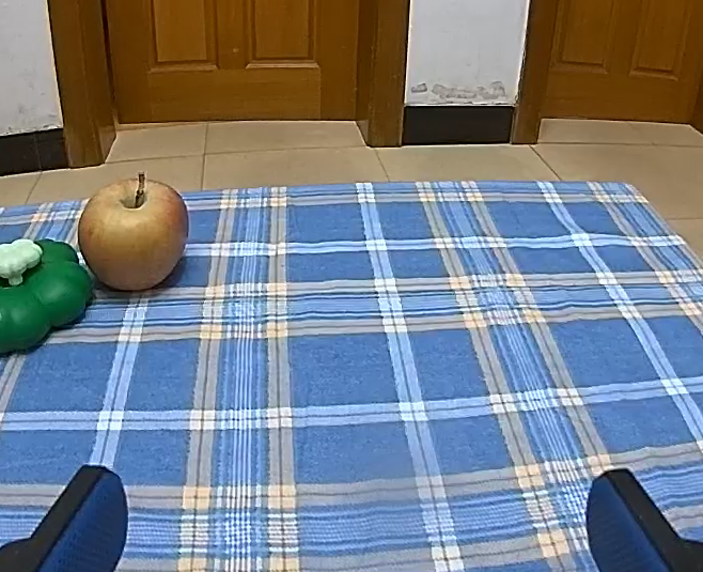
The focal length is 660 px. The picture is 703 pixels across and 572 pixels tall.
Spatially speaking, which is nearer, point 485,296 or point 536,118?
point 485,296

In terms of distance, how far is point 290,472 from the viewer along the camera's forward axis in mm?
285

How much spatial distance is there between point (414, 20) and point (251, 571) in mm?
1708

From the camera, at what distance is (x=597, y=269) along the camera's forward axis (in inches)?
16.72

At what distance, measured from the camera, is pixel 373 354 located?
0.35 meters

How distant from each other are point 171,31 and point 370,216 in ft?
5.49

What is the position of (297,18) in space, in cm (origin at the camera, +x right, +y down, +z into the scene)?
(-16.4, -80.5, 186.5)

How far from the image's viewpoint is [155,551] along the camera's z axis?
0.25m

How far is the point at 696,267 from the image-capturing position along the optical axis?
433 mm

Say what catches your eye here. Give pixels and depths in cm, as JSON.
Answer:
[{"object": "apple", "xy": [133, 234], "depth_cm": 36.3}, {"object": "blue plaid cloth", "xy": [349, 424], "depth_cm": 30.9}, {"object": "green pumpkin-shaped lidded dish", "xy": [18, 296], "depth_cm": 34.2}]

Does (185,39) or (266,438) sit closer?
(266,438)

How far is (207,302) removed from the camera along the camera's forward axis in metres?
0.39

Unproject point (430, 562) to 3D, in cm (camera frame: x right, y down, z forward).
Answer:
(3.1, 11.1, 24.7)

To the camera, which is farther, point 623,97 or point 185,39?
point 623,97

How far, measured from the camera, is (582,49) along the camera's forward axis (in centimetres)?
203.8

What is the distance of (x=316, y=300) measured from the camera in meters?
0.39

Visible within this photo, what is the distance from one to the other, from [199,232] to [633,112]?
7.105 feet

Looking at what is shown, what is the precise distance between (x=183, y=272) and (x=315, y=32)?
5.461 feet
